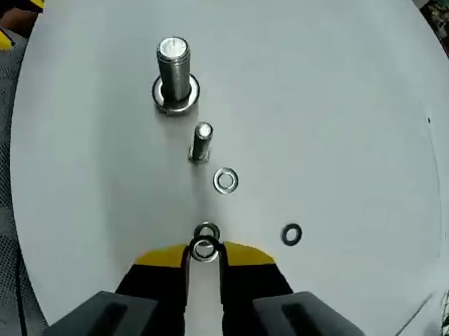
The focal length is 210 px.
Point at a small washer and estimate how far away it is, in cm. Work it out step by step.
Location: (224, 173)
Edges: (226, 168), (226, 194)
Size in the image = 194 - 168 = 26 px
True size ≈ 2.0 cm
Depth = focal length * true size / size in the image = 210 * 2.0 / 26 = 16.2 cm
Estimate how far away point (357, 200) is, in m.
0.161
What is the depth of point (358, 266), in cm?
14.6
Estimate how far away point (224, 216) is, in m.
0.156
